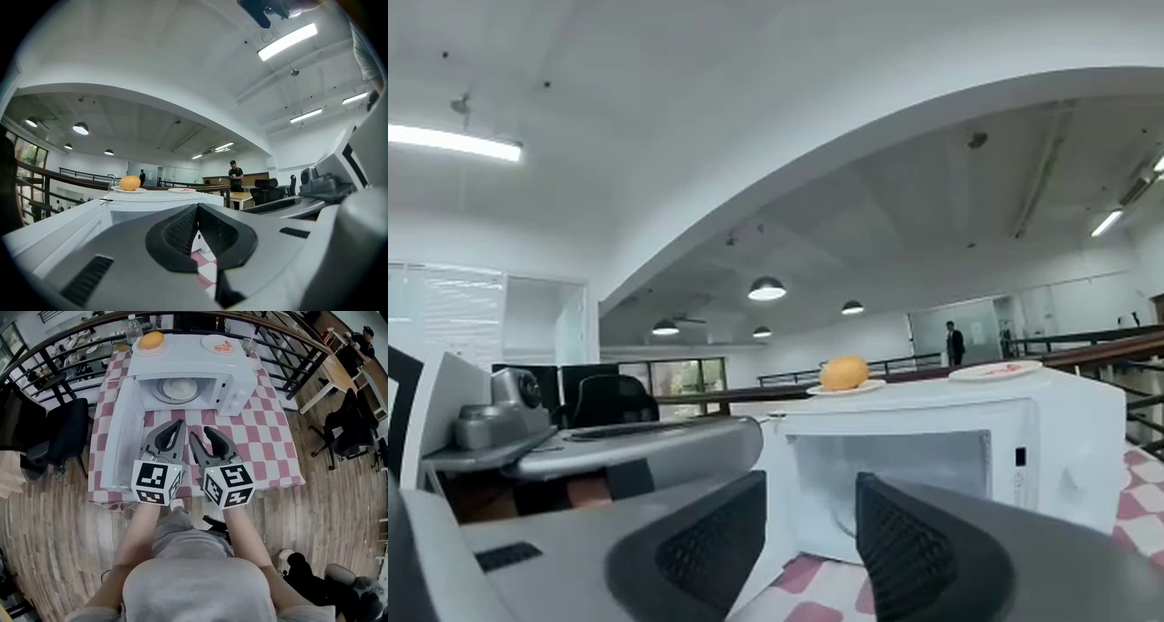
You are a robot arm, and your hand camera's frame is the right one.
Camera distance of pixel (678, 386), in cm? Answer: It's roughly 595.1 cm from the lens.
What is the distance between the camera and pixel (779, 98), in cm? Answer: 152.1 cm.
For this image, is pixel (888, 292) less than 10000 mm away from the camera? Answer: yes
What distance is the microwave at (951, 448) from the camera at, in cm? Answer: Its depth is about 43.0 cm.
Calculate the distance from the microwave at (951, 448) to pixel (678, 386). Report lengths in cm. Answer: Best guess: 629.4 cm.
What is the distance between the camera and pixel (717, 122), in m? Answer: It's about 1.879 m away.
